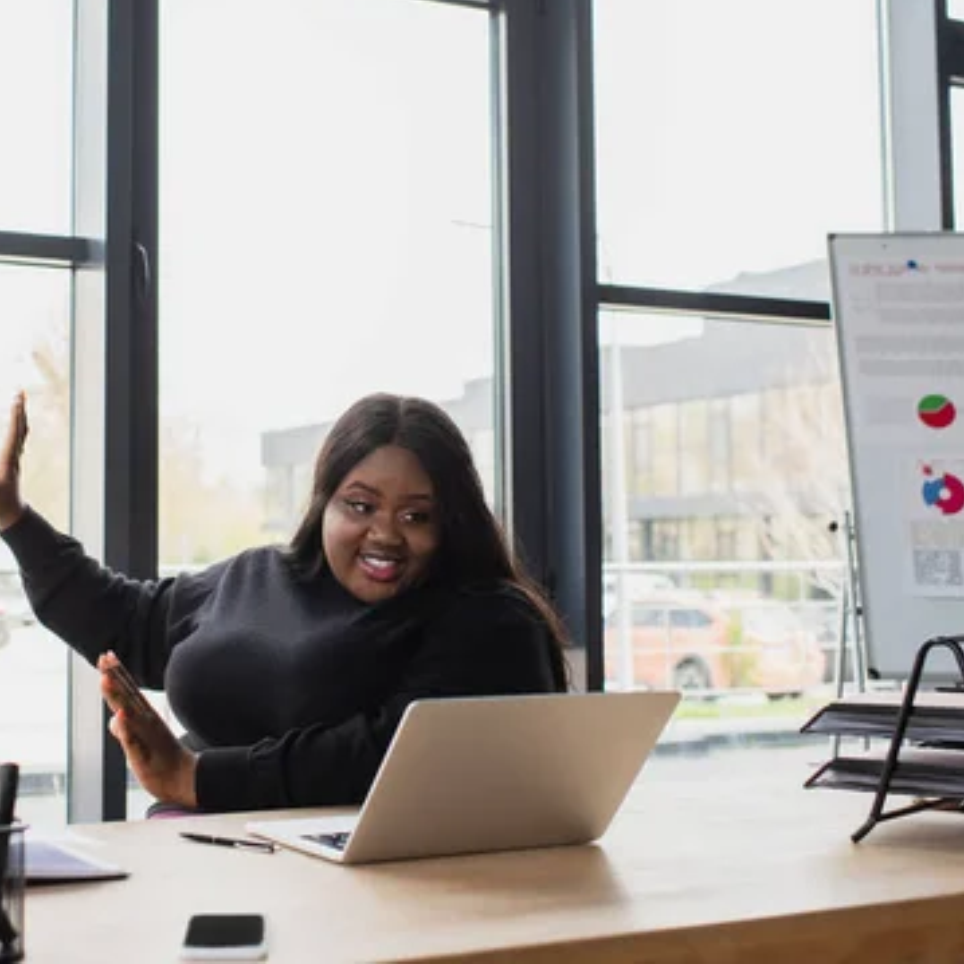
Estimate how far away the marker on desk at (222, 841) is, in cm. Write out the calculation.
Endpoints: (179, 834), (275, 848)
True span ~ 9.9 cm
Span in pixels = sqrt((275 - 179)**2 + (848 - 834)**2) = 97 px
Focal length ~ 1700 px
Distance = focal length * true span / span in pixels = 1700 * 9.9 / 97 = 173.5 cm
